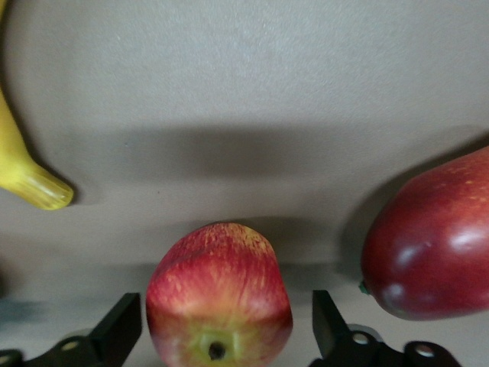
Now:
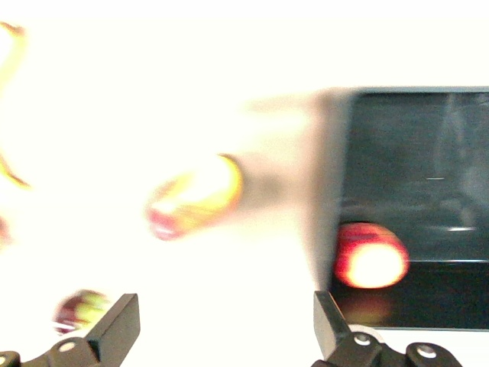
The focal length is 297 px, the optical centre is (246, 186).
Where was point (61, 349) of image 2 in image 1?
on the gripper
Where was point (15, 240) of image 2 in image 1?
[27, 312]
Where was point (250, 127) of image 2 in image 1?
out of view
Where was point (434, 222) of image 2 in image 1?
out of view
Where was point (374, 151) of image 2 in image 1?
out of view
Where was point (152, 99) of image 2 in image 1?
out of view
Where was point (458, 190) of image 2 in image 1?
out of view
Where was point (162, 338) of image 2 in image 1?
out of view
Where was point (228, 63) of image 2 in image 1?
out of view
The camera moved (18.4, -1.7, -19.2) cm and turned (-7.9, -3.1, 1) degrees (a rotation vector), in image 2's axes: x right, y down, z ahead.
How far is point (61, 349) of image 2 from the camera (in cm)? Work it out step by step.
Match in image 1: it moves with the camera, so can't triangulate
Depth by eye ≈ 10.1 cm
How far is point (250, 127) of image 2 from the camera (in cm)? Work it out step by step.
Match in image 1: out of view, so can't triangulate
Depth by eye ≈ 32.0 cm
